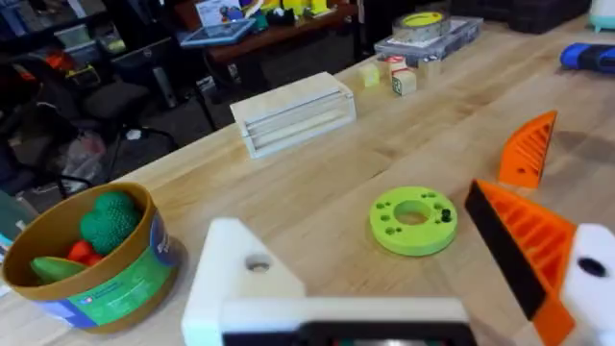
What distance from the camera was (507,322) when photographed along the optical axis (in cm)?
28.4

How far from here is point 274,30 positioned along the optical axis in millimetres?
1514

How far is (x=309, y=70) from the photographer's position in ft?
10.149

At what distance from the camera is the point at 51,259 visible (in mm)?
337

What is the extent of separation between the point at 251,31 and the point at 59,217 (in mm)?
1352

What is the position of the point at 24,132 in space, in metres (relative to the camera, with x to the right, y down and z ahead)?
(-1.964, -0.310, 2.448)

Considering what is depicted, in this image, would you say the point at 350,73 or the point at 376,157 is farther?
the point at 350,73

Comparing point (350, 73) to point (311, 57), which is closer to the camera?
point (350, 73)

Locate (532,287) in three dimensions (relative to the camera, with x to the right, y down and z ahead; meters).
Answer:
(0.078, 0.038, 0.119)

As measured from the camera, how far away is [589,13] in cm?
64.8

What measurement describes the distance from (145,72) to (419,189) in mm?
3107

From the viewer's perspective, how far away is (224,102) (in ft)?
9.727

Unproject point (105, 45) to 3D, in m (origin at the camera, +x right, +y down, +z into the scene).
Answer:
(-1.831, -1.199, 3.207)

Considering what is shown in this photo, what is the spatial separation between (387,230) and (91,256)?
30.7cm

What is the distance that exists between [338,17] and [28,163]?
1.710 metres

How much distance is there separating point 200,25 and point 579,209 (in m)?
2.160

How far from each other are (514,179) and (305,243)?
24.7cm

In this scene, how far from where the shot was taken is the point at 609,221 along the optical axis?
1.105 feet

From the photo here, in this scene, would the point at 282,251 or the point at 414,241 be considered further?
the point at 282,251

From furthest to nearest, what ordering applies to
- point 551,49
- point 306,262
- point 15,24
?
1. point 15,24
2. point 551,49
3. point 306,262

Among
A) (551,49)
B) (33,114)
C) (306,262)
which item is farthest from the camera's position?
(33,114)

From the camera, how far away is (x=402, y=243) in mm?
346

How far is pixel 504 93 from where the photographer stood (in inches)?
21.60
